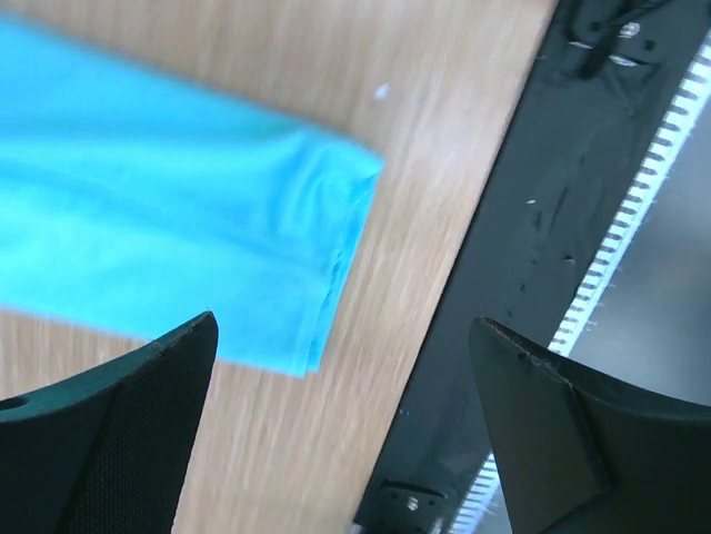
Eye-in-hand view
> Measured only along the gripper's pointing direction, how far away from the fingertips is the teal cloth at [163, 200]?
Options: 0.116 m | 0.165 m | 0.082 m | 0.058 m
0.165 m
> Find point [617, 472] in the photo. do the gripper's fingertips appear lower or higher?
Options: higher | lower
higher
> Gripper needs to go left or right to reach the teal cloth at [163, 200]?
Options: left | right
left
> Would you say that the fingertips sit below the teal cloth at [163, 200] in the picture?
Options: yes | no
yes
